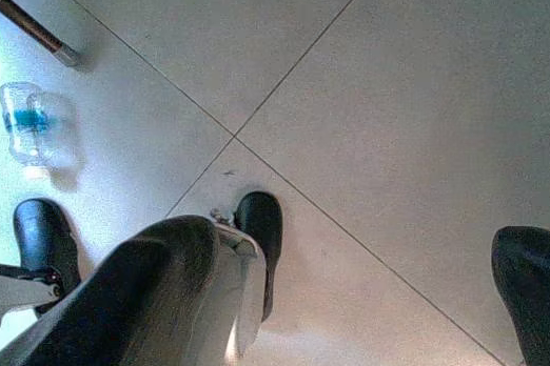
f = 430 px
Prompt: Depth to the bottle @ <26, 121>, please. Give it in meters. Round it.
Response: Estimated at 0.59 m.

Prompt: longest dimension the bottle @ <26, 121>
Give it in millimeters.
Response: I make the bottle @ <26, 121> about 136 mm.

